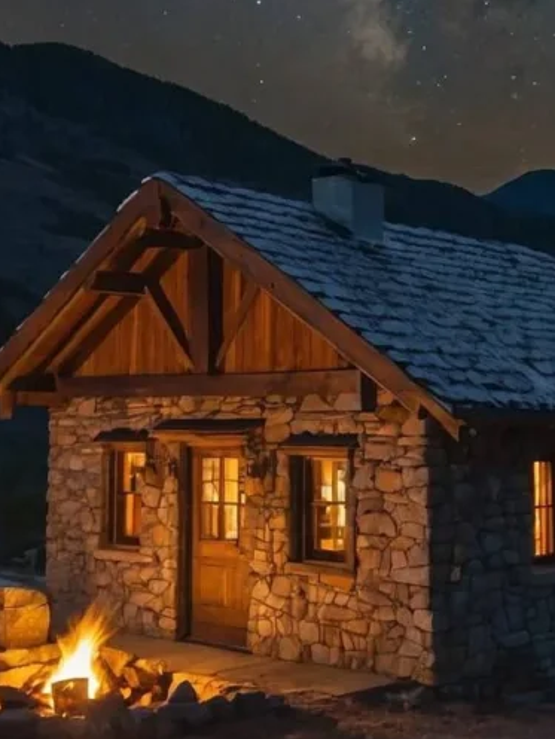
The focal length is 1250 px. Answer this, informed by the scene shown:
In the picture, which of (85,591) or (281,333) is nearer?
(281,333)

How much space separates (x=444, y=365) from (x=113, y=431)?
501 cm

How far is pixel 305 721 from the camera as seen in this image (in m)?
10.7

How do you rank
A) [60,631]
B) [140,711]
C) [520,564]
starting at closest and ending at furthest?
[140,711], [520,564], [60,631]

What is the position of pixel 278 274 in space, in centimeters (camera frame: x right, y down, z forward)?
(2, -94, 1243)

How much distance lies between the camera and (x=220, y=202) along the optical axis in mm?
13346

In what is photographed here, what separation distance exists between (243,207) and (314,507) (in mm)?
3302

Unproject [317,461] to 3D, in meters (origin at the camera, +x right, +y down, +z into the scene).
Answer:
(0.43, 0.96, 13.27)

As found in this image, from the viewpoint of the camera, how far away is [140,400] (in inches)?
604

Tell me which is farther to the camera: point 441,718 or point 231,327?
point 231,327

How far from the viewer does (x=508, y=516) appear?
12.5 meters

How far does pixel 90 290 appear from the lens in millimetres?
14713

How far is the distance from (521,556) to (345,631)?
6.24 ft

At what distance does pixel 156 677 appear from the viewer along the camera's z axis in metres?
12.3

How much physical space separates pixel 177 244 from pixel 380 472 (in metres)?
3.71

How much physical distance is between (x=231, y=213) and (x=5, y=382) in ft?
14.8

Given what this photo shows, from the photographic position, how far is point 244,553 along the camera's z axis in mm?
13987

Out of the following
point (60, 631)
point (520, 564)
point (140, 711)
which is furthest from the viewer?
point (60, 631)

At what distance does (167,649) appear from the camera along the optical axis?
14.0m

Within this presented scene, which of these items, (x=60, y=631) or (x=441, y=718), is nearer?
(x=441, y=718)

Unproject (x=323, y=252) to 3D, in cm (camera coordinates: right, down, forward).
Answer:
(50, -128, 1366)

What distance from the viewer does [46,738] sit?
10.2 meters

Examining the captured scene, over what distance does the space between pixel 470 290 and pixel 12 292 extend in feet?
184
